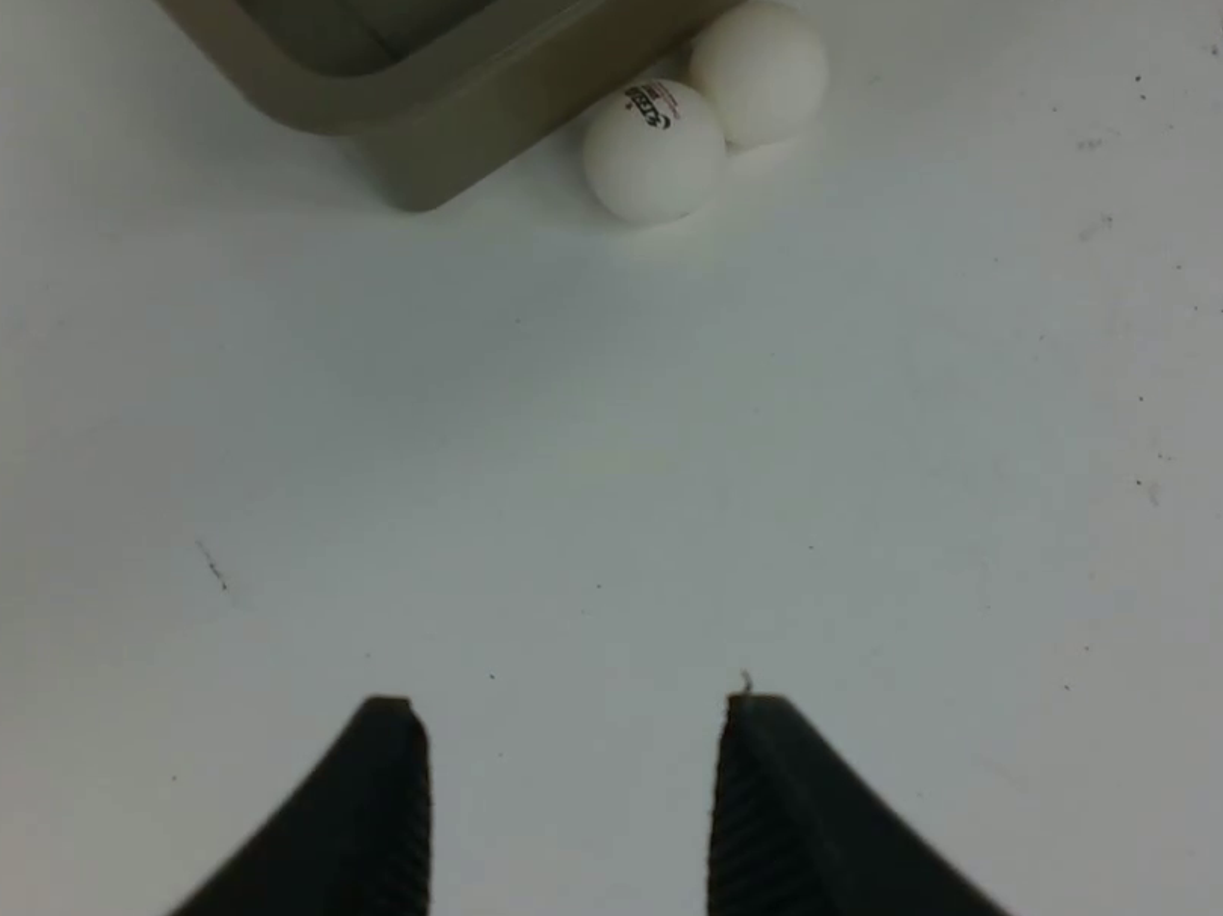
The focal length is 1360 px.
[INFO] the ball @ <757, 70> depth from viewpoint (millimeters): 383
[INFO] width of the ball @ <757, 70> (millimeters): 37
